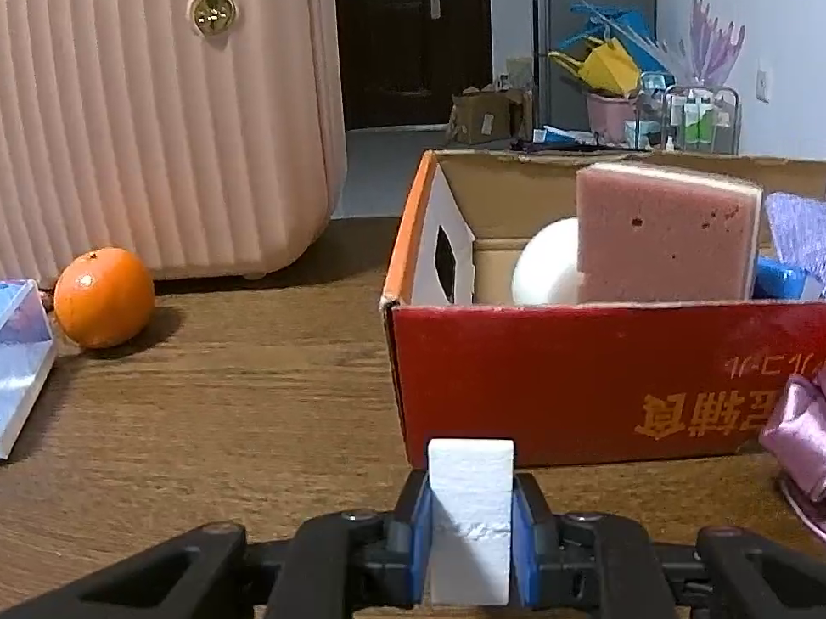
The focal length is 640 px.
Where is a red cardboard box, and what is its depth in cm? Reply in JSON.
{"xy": [563, 375], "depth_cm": 21.5}
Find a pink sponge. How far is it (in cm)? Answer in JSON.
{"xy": [665, 235], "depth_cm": 23.0}
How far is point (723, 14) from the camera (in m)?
1.796
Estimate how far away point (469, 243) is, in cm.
41.2
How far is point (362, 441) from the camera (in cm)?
25.7
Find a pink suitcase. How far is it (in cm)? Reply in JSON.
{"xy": [138, 104], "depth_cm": 32.4}
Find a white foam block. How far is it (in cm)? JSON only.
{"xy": [471, 511], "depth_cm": 14.3}
